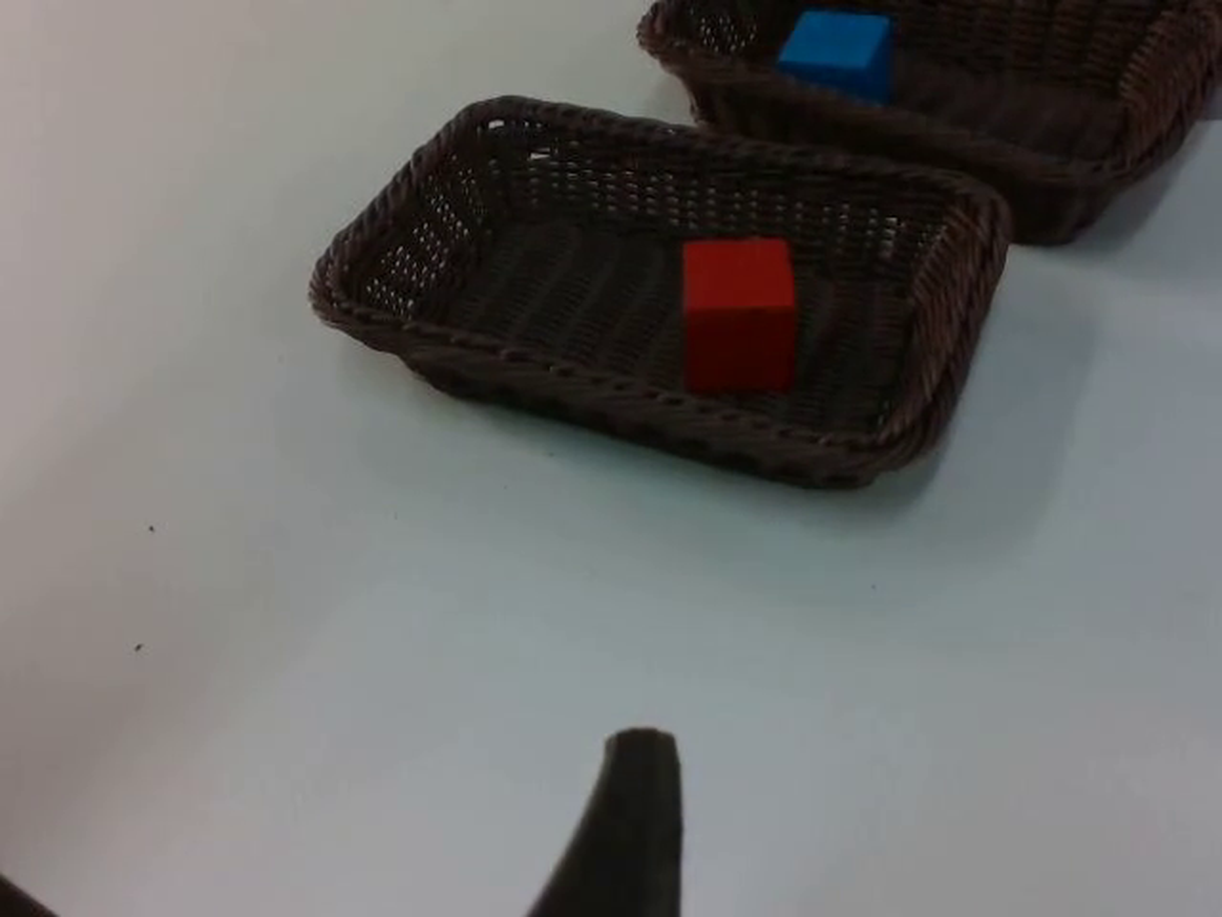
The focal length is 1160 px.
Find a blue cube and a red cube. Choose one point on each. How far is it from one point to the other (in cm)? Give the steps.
Blue cube: pixel (837, 52), depth ~ 62.6 cm
Red cube: pixel (739, 304), depth ~ 50.0 cm
Gap across the image ~ 16.7 cm
Depth gap = 62.6 - 50.0 = 12.6 cm
Distance = sqrt(gap across the image**2 + depth gap**2) = sqrt(16.7**2 + 12.6**2) = 20.9 cm
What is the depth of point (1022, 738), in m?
0.423
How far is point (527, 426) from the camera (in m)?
0.546
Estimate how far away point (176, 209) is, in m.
0.683
